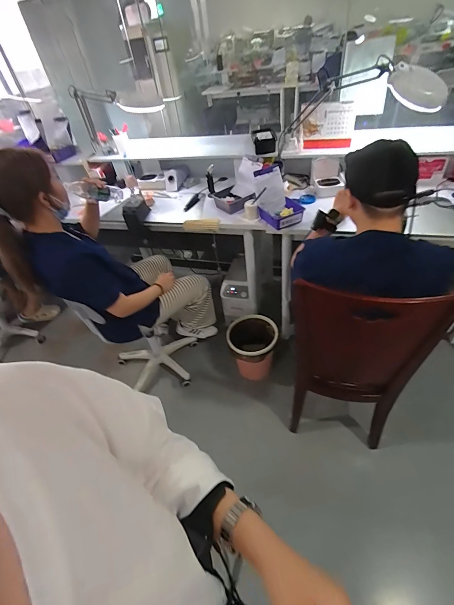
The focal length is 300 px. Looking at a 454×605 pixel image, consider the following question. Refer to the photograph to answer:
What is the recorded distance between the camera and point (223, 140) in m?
1.753

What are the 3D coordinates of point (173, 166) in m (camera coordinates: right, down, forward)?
(-0.308, -0.794, 1.746)

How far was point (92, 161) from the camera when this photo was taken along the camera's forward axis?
1797mm

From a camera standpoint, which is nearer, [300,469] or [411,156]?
[411,156]

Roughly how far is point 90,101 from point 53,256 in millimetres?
1087

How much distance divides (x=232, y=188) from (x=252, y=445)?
4.245 ft

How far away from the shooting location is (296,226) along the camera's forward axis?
132.7 centimetres

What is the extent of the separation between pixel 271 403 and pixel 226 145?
1.503m

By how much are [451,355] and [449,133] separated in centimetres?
112.1

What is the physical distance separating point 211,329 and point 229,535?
1.532 metres

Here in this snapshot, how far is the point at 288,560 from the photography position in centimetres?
31.7

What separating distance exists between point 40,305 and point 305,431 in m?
1.931

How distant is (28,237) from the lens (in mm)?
1016

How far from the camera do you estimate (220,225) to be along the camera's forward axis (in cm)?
144.1

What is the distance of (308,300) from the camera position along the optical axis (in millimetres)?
885

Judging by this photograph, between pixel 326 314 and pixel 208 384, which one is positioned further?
pixel 208 384

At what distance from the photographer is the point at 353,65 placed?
4.715 ft

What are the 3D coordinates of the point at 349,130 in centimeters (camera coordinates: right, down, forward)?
(59.7, -83.9, 146.6)

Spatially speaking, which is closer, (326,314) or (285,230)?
(326,314)

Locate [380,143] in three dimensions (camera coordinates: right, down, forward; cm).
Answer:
(40.3, -41.6, 78.6)

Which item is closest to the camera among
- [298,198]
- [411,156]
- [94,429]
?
[94,429]

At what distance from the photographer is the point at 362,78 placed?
1.289 meters

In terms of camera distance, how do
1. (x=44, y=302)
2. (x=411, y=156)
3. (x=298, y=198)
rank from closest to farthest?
(x=411, y=156) → (x=298, y=198) → (x=44, y=302)
